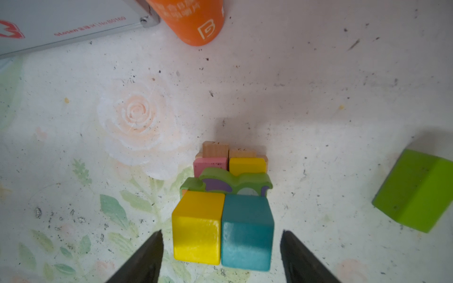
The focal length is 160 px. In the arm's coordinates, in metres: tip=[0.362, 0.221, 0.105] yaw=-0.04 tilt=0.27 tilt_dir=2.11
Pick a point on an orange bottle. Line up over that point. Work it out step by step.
Orange bottle: at (194, 22)
Going straight down, the gripper lands at: (220, 240)
Error right in the image: about -0.026 m
Error up in the image: about 0.127 m
Image right, in the arm's axes = (cos(yaw), sin(yaw)) = (cos(-0.04), sin(-0.04)) = (0.999, -0.040)
Image up, in the arm's axes = (-sin(yaw), cos(yaw)) = (0.040, 0.999)
Move = error right * image right + error up * image up = -0.026 * (0.999, -0.040) + 0.127 * (0.040, 0.999) = (-0.021, 0.128) m
Target = tip + move = (0.362, 0.221) + (-0.021, 0.128) = (0.341, 0.349) m
Distance to move = sqrt((-0.021)^2 + 0.128^2) = 0.130 m
Lined up already (within 0.02 m)? 0.130 >= 0.02, so no
